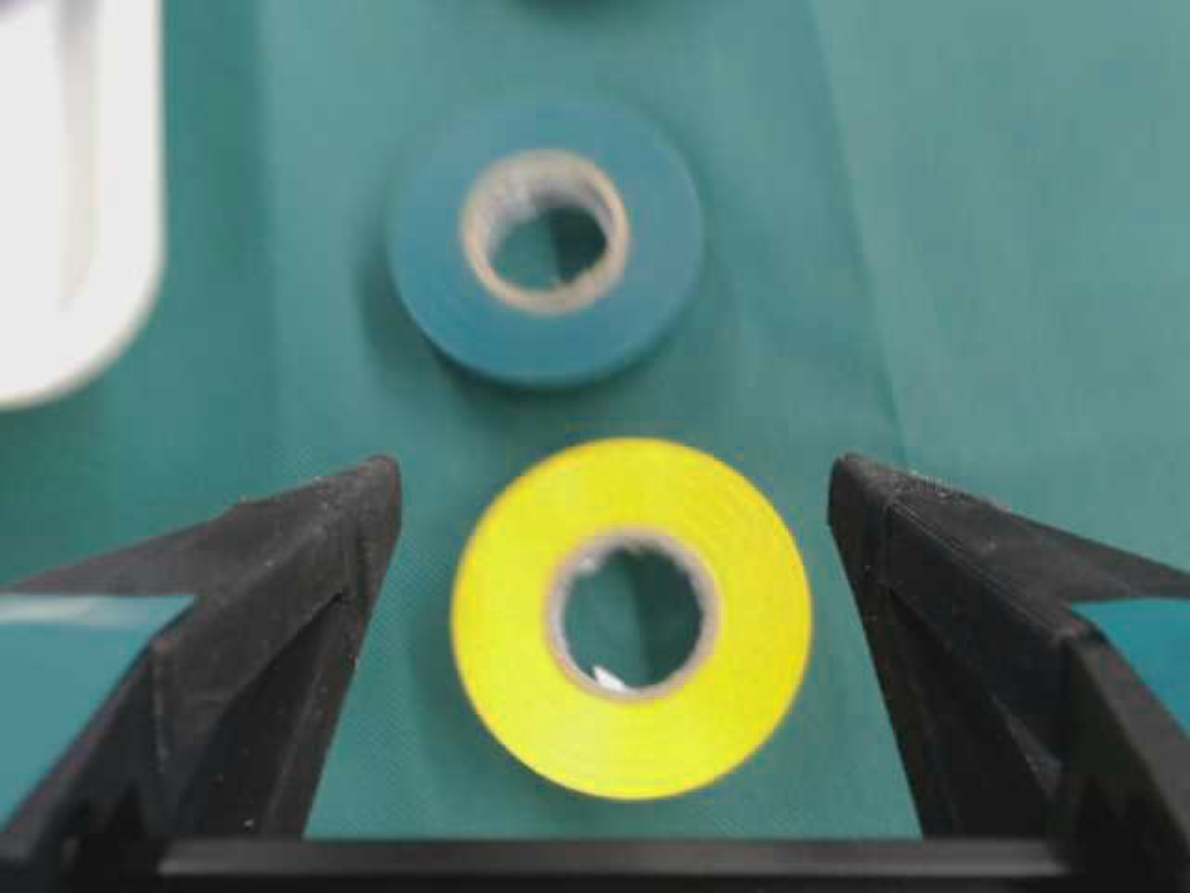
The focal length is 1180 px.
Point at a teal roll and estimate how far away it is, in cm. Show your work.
Pixel: (436, 259)
Endpoints: (387, 244), (703, 244)
Size in the image = 703 - 387 = 316 px
True size ≈ 7.2 cm
Depth = focal length · true size / size in the image = 1180 · 7.2 / 316 = 26.9 cm
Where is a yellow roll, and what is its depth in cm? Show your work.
Pixel: (746, 689)
Endpoints: (631, 439), (631, 799)
Size in the image = 799 - 439 = 360 px
True size ≈ 7.5 cm
Depth = focal length · true size / size in the image = 1180 · 7.5 / 360 = 24.6 cm
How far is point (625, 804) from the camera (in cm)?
25.6
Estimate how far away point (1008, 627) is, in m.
0.107
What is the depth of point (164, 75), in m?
0.302
